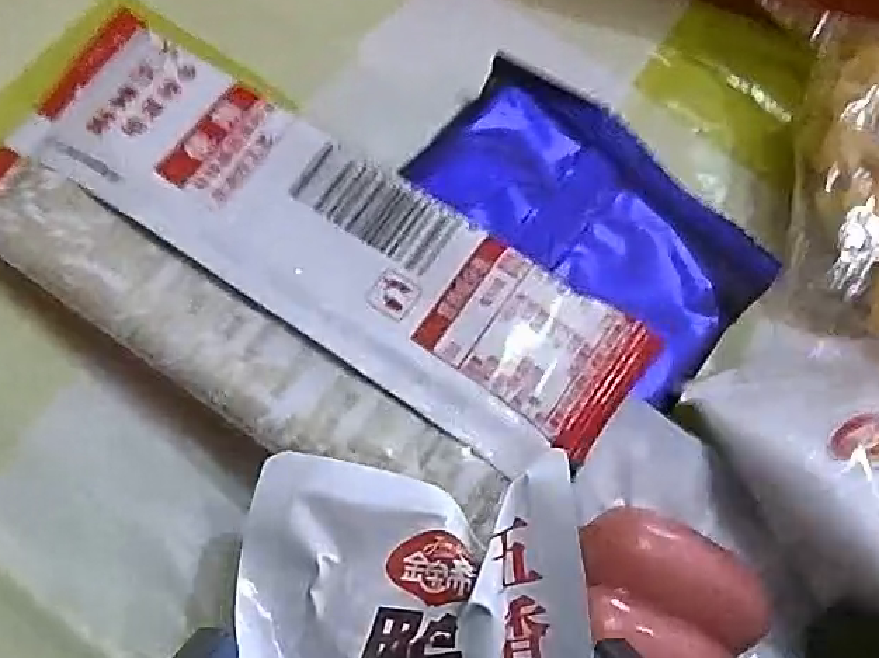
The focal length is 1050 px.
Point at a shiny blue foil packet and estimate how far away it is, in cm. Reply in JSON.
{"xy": [535, 164], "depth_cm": 20.9}
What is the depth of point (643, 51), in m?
0.242
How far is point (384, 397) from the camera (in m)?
0.183
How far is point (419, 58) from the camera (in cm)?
22.9
